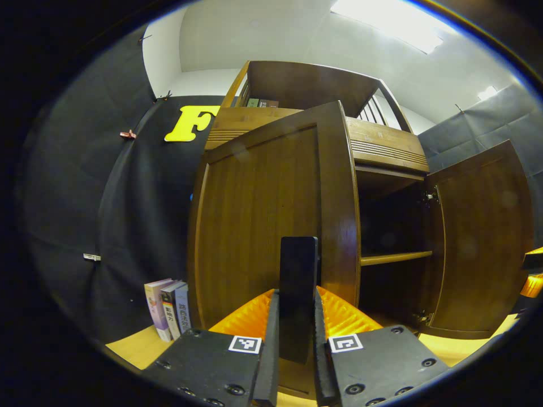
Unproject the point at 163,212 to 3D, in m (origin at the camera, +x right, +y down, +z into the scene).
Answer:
(-0.502, 0.046, 0.733)

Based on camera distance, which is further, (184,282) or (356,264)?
(184,282)

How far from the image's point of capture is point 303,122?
0.213m

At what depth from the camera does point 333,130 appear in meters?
0.183

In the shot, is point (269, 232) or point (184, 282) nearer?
point (269, 232)

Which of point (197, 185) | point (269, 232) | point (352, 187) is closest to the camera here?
point (352, 187)

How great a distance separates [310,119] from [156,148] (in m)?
0.914

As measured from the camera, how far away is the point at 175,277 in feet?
2.198

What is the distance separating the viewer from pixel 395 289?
43.3 centimetres

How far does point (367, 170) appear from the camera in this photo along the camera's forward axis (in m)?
0.368

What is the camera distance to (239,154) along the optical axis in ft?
0.908

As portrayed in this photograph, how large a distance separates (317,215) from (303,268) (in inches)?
2.72

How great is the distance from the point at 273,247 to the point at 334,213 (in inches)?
3.09

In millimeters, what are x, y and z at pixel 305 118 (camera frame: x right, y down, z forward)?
(43, -129, 214)

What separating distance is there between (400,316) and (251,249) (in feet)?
1.875

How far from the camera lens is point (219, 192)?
0.287m

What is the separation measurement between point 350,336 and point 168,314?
1.739ft

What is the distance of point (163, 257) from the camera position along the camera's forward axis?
0.683 meters

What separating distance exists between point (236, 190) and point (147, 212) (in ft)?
2.328

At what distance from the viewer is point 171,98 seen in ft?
2.972

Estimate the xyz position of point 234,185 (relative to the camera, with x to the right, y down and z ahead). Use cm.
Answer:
(-5.6, -3.0, 26.5)

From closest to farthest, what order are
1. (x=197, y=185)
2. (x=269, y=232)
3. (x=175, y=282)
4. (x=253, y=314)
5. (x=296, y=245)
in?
(x=253, y=314)
(x=296, y=245)
(x=269, y=232)
(x=197, y=185)
(x=175, y=282)

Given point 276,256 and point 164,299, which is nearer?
point 276,256
